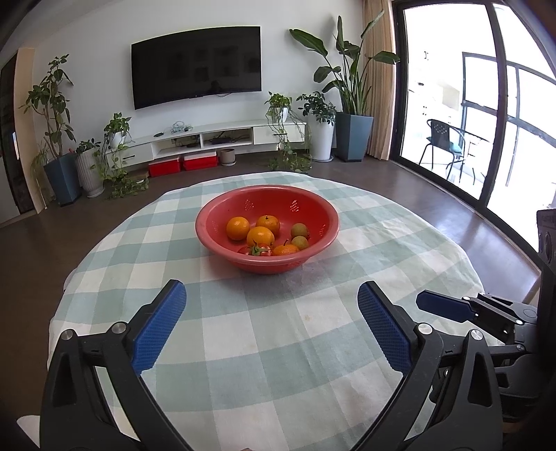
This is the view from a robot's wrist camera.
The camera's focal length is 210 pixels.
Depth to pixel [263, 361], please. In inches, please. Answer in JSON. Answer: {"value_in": 6.8}
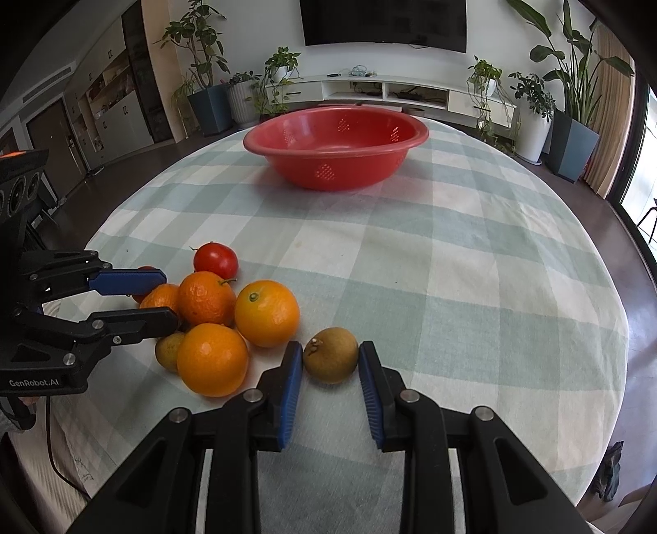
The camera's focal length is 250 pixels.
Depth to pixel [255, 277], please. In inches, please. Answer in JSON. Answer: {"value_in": 6.9}
